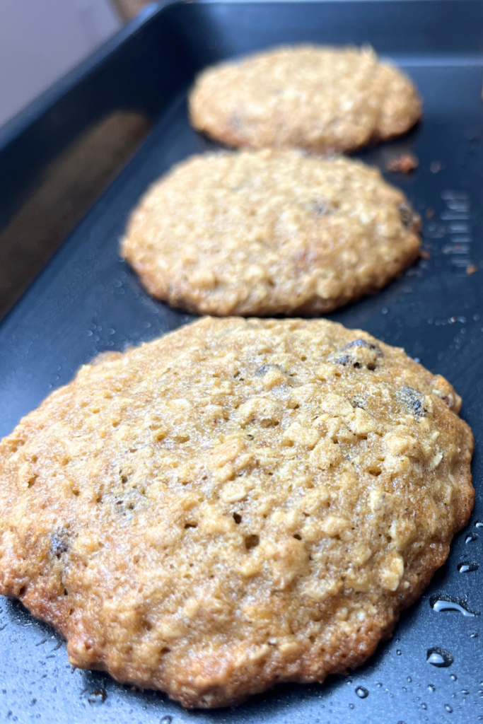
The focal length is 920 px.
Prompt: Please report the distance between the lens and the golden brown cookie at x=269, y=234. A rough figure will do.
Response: 23 cm

